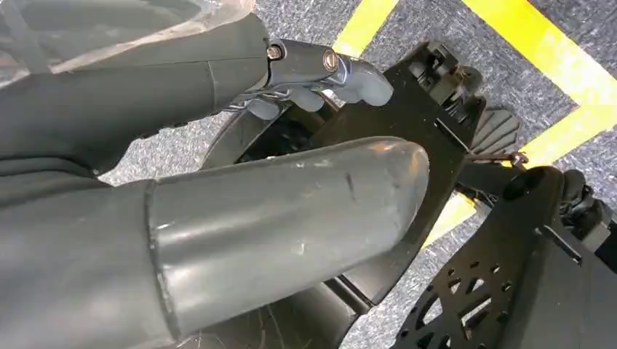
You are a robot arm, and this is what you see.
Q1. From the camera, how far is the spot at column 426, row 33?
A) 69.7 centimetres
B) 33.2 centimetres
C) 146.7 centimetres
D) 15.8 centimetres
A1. A) 69.7 centimetres

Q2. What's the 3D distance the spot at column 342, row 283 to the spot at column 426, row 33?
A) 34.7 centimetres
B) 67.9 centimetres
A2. B) 67.9 centimetres

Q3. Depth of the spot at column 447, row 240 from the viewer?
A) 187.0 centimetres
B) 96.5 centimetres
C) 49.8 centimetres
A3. B) 96.5 centimetres

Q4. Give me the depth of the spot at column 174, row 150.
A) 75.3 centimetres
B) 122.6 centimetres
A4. B) 122.6 centimetres

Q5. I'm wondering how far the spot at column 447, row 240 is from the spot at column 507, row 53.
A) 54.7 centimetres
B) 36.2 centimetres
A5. A) 54.7 centimetres

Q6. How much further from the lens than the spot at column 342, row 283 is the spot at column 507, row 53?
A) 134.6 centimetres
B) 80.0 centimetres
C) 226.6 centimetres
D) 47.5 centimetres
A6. D) 47.5 centimetres

